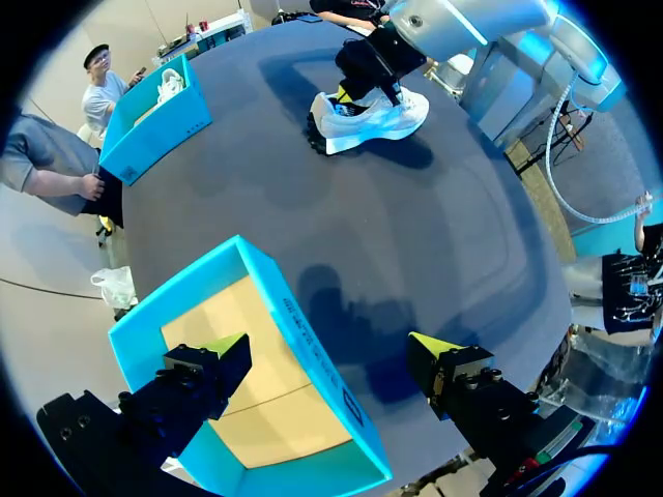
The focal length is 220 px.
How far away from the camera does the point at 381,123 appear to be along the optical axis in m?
0.356

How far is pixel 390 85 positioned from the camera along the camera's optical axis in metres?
0.244

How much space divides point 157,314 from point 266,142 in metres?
0.394

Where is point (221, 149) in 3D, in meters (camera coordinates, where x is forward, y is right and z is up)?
(0.413, -0.246, 0.235)

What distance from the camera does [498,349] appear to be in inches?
12.86

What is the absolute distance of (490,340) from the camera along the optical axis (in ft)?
1.087

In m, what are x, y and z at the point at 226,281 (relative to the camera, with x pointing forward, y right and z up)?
(0.317, -0.163, -0.044)

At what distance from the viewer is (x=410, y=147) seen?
413 millimetres

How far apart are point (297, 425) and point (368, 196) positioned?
0.438 m

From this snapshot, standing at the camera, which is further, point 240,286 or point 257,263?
point 240,286

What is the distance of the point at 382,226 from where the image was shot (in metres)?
0.376

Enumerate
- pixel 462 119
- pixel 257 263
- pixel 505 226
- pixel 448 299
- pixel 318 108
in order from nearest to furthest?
pixel 257 263
pixel 318 108
pixel 448 299
pixel 505 226
pixel 462 119

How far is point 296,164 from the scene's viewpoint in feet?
1.315

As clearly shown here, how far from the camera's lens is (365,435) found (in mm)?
203

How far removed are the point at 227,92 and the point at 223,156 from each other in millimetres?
271

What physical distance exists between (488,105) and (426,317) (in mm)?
839

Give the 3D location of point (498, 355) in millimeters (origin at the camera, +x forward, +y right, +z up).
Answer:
(324, 359, -218)

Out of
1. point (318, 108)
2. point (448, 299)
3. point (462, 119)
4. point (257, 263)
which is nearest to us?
point (257, 263)

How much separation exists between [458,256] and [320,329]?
286 millimetres

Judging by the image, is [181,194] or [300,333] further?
[181,194]

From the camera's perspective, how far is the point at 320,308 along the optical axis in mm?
347

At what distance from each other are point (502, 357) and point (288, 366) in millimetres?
445

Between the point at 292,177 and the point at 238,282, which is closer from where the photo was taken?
the point at 238,282
